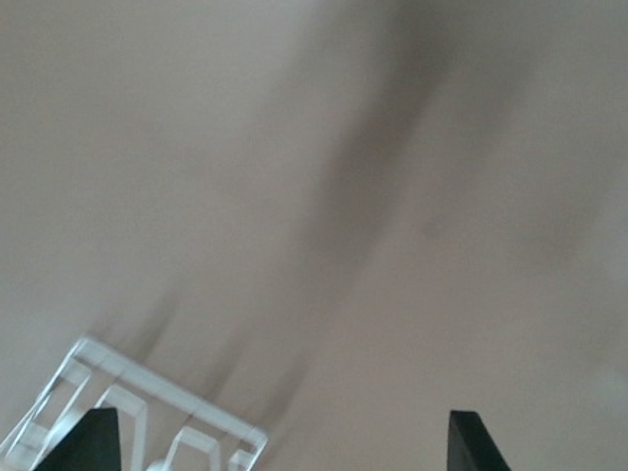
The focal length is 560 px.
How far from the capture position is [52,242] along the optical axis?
573mm

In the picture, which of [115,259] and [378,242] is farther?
[378,242]

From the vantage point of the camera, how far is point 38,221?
57.0cm

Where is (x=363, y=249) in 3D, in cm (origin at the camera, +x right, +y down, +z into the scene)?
(5.6, 1.6, 62.9)

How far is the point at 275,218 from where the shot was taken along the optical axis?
2.004ft

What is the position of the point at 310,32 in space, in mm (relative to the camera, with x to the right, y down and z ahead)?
(-4, -221, 607)

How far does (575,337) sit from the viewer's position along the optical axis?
682mm

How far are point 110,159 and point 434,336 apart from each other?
409mm

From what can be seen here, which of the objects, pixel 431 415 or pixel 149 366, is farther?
pixel 431 415

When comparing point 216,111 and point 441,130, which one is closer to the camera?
point 216,111

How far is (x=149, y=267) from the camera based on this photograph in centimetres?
59.1

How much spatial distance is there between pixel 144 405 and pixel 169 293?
0.123m

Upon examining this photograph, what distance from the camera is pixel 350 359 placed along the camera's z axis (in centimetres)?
63.4

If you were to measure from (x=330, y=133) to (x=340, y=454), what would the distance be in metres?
0.364

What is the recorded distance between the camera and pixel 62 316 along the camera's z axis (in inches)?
22.78

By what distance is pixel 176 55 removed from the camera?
584mm

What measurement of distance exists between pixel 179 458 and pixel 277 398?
0.404ft

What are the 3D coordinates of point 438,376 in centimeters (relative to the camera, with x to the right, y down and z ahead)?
(14.6, 16.5, 65.3)

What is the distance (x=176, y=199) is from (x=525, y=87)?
0.422 metres

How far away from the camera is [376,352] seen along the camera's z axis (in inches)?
25.13

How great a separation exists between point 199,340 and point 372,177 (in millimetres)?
261
